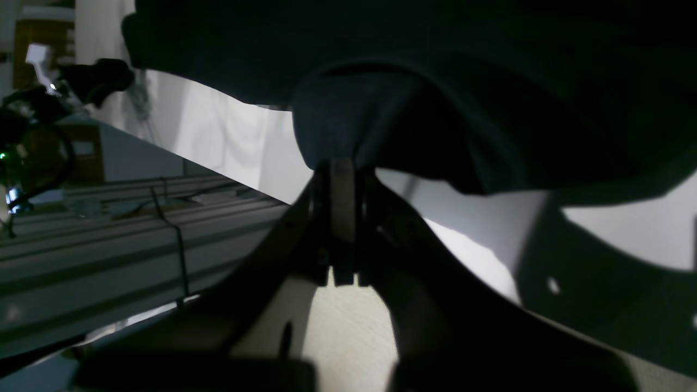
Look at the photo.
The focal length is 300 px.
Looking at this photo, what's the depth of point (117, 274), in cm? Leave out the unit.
24.7
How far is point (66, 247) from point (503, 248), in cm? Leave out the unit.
33.9
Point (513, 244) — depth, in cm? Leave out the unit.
20.7
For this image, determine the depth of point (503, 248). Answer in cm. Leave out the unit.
21.0
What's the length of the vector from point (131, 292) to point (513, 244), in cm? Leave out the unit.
30.9
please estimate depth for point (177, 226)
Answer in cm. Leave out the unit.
28.4
